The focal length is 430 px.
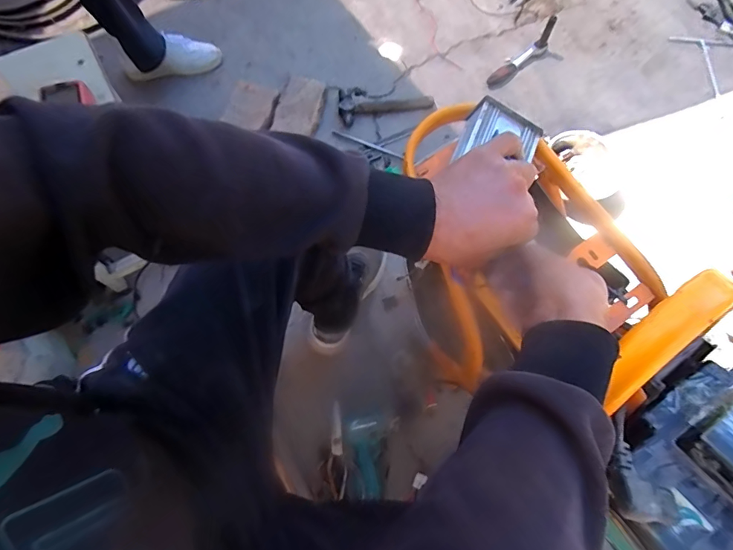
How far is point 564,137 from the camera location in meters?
1.04

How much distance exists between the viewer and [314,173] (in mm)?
295

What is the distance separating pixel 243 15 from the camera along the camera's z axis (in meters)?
1.21

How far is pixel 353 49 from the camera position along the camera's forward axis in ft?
4.00

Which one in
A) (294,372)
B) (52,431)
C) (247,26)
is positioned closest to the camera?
(52,431)

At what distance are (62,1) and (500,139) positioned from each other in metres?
1.46

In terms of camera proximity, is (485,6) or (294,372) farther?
(485,6)

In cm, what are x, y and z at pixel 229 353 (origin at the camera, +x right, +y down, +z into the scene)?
(-15.8, 9.1, 49.9)

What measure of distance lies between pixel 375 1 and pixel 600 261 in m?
1.21

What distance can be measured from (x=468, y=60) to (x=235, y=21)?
0.67m

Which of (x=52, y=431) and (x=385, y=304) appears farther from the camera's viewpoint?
(x=385, y=304)

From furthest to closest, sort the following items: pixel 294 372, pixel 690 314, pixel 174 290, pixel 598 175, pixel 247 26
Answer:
pixel 247 26, pixel 598 175, pixel 294 372, pixel 174 290, pixel 690 314

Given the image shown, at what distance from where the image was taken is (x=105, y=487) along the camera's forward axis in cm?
25.1

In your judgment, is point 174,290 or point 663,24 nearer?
point 174,290

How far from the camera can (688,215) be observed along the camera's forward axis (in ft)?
3.43

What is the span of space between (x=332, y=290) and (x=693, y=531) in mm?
520

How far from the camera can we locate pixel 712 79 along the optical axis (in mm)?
1225

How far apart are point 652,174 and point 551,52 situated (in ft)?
1.47

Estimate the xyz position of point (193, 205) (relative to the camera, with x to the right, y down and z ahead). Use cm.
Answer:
(-11.4, -4.6, 28.5)

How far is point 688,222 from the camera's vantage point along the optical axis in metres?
1.04

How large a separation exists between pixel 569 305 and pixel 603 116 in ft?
3.61

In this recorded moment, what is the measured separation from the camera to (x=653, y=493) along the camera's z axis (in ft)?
1.01

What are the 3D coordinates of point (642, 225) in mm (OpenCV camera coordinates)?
(658, -118, 1029)
